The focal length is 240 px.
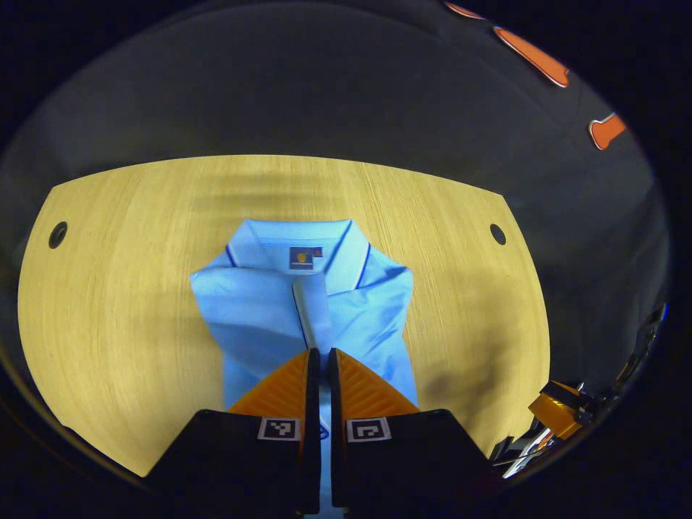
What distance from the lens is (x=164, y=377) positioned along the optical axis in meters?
0.166

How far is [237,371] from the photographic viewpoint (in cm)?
19.5

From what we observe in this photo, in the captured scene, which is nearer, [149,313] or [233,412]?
[233,412]

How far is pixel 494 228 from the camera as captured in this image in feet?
1.348

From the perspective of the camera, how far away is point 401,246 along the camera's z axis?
0.314 metres

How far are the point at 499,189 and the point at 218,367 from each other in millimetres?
665

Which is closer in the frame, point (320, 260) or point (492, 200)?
point (320, 260)

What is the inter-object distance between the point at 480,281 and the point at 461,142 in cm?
26.8

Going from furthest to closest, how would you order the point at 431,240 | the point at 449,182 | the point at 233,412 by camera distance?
the point at 449,182, the point at 431,240, the point at 233,412

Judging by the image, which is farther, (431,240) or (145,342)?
(431,240)

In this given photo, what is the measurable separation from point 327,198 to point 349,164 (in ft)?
0.325

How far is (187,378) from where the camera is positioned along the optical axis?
0.176m

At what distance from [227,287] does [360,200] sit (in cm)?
22.3

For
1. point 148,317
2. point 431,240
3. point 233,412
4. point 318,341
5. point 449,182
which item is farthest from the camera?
point 449,182

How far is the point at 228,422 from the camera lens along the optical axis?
0.057 meters

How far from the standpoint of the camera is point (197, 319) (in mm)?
207

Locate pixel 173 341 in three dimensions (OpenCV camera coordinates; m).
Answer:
(-0.190, 0.104, 0.189)

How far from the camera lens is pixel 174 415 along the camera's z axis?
147 mm

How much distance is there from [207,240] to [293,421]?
0.251m

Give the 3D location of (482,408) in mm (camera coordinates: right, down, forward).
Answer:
(236, 272, 252)

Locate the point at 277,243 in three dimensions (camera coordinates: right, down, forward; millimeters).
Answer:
(-77, -21, 253)

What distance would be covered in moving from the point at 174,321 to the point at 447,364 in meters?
0.348

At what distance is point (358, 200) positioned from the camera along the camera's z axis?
0.325m
